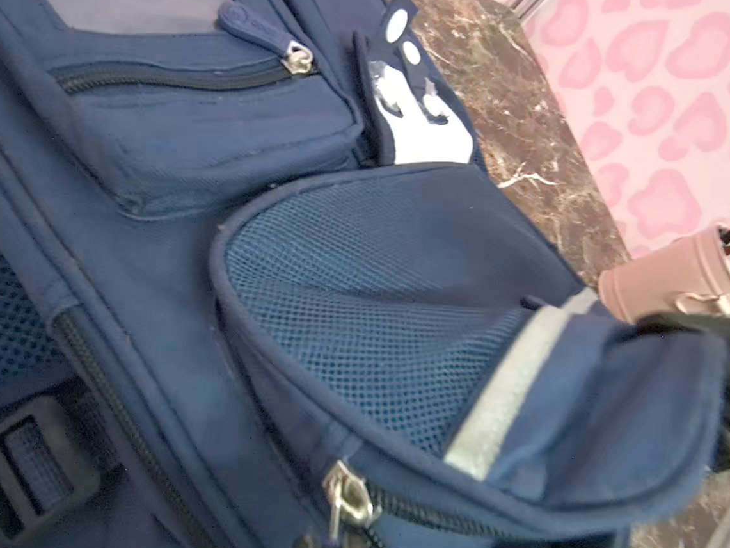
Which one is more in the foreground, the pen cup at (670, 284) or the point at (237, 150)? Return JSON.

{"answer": "point at (237, 150)"}

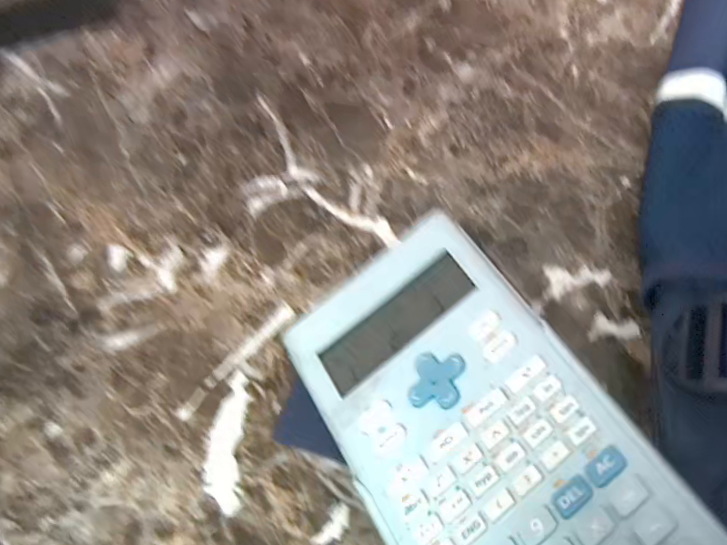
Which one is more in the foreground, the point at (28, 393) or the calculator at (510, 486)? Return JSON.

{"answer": "calculator at (510, 486)"}

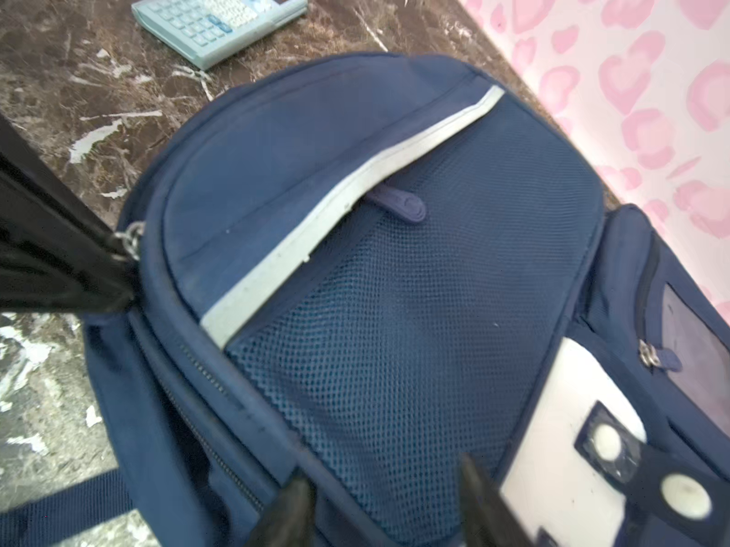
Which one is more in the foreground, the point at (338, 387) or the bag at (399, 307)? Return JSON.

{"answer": "point at (338, 387)"}

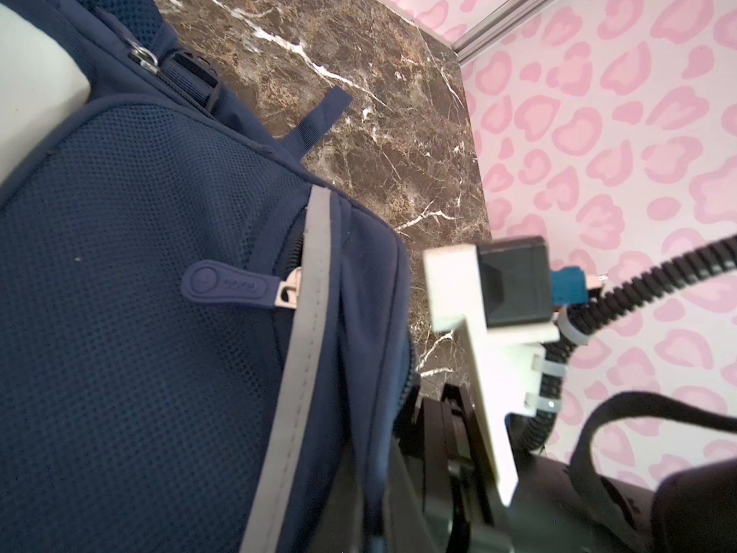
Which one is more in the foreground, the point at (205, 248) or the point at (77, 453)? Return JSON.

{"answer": "point at (77, 453)"}

